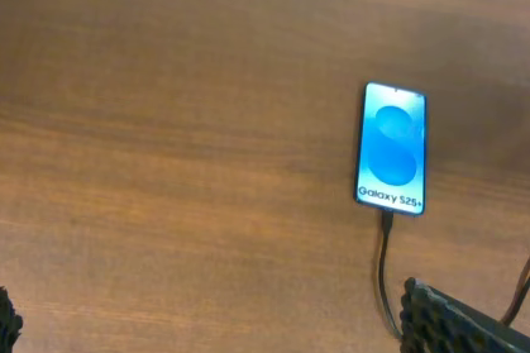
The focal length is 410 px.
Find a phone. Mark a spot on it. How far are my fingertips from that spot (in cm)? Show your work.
Where the fingertips would meet: pixel (207, 308), depth ≈ 9.5 cm
Phone: pixel (390, 179), depth ≈ 44.6 cm
Forward = object depth - fingertip depth = 44.6 - 9.5 = 35.1 cm
Right of the fingertips ≈ 19.5 cm
Down from the fingertips ≈ -1.6 cm
Total distance = √(forward² + right² + down²) = √(35.1² + 19.5² + (-1.6)²) = 40.2 cm
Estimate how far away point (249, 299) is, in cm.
39.2
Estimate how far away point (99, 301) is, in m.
0.38
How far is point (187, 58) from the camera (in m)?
0.49
